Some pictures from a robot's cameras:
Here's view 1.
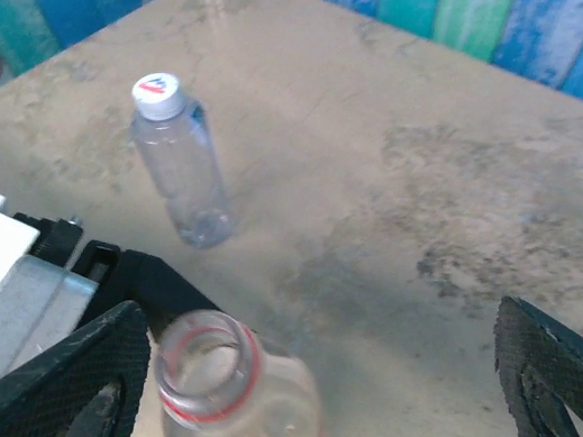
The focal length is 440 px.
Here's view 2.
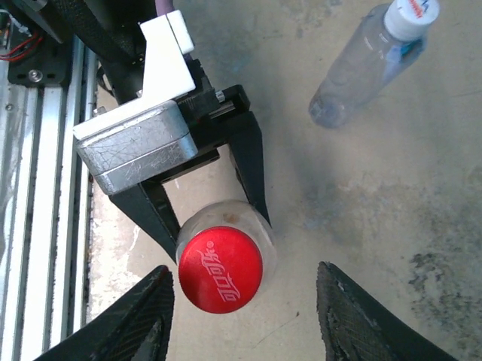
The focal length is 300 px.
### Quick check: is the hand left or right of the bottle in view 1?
right

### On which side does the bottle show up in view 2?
right

